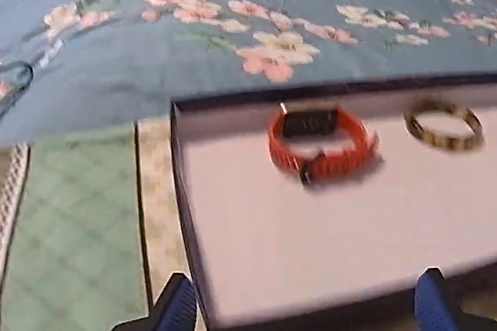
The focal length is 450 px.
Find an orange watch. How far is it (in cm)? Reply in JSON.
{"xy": [301, 124], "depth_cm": 31.7}
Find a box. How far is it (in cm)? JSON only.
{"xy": [289, 262], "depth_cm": 23.1}
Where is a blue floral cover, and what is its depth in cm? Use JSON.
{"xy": [126, 11], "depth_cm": 65.5}
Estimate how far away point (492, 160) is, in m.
0.32
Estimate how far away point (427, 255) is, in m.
0.24
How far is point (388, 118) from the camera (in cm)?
35.4
